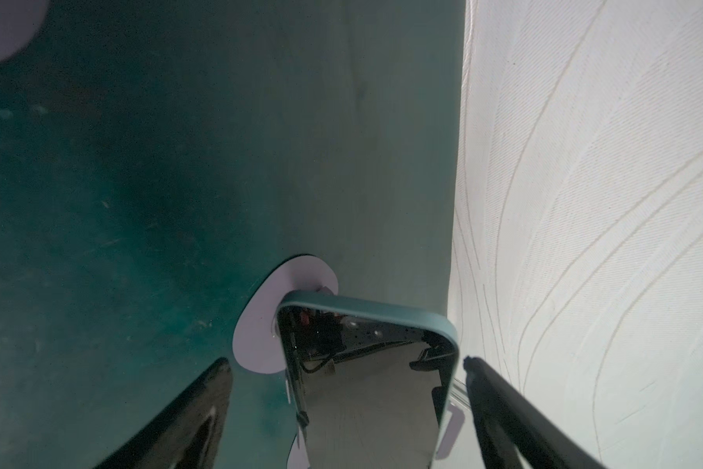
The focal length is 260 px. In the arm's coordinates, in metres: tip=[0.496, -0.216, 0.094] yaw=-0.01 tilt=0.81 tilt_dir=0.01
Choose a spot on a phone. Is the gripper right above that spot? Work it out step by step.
Phone: at (370, 355)
Going straight down, the gripper lands at: (310, 344)
Error right in the picture ≈ 0.013 m
Error up in the picture ≈ 0.000 m
Picture right, in the arm's axes = (cos(yaw), sin(yaw)) = (cos(-0.01), sin(-0.01)) = (1.000, -0.010)
Picture up, in the arm's axes = (-sin(yaw), cos(yaw)) = (0.010, 1.000)
Move = error right · picture right + error up · picture up = 0.013 · (1.000, -0.010) + 0.000 · (0.010, 1.000) = (0.013, 0.000) m
New position = tip + move = (0.496, -0.216) + (0.013, 0.000) = (0.509, -0.216) m
Length of the move = √(0.013² + 0.000²) = 0.013 m
Lined up (within 0.02 m)? 0.013 < 0.02, so yes
